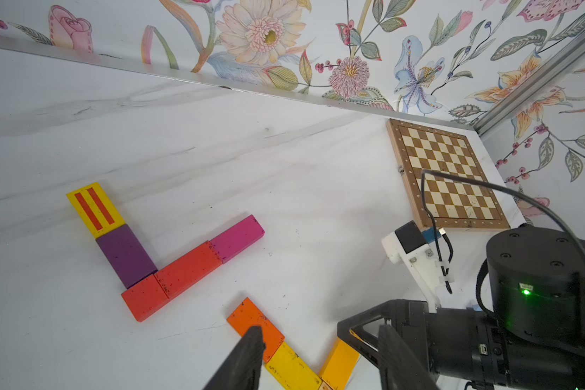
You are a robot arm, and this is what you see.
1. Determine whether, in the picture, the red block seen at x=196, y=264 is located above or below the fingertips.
Above.
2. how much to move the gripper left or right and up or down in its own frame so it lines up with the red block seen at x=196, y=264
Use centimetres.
13.7 cm left and 8.3 cm down.
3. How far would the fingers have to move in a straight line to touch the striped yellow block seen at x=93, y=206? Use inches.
About 11.4 in.
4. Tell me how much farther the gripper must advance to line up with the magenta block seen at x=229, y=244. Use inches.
About 6.7 in.
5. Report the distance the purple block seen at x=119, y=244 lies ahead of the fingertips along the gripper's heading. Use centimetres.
About 13.8 cm.
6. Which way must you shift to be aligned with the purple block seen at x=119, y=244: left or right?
Left.
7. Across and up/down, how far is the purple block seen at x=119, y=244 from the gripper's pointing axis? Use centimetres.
20.8 cm left and 5.5 cm down.
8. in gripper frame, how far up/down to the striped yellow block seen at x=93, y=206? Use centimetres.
2.5 cm down.
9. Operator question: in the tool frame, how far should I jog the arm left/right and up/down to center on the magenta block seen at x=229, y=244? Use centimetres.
10.9 cm left and 7.7 cm down.
